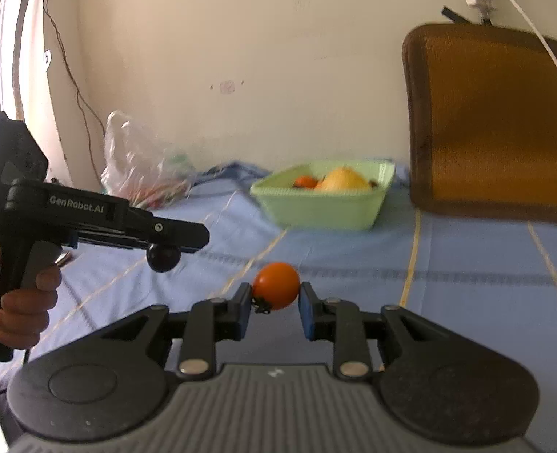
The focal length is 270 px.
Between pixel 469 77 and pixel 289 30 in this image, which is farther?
pixel 289 30

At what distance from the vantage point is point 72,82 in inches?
23.25

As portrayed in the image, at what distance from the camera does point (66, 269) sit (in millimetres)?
332

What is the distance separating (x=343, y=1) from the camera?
324 mm

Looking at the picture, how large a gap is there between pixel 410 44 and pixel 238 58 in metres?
0.320

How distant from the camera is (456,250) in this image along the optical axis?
0.227 meters

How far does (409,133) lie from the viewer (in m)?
0.396

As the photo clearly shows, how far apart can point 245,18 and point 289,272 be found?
502 mm

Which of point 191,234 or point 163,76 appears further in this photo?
point 163,76

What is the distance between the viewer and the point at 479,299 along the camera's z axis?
6.37 inches

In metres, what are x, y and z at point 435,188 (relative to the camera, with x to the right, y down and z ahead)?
(0.243, -0.059, 0.367)

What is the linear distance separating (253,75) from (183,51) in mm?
194

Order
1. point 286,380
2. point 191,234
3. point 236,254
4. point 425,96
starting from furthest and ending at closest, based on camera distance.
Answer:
1. point 425,96
2. point 236,254
3. point 191,234
4. point 286,380

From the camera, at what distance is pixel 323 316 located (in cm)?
9.4

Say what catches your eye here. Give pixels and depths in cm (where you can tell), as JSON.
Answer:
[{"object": "plum", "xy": [162, 257], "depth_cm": 16.3}, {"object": "clear plastic bag", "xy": [141, 166]}, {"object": "small orange fruit", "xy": [276, 285], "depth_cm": 12.9}]

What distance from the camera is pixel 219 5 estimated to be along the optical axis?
40.2cm

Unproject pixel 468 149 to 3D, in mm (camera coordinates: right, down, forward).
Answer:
(303, -121, 340)

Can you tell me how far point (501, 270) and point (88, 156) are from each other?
1013mm
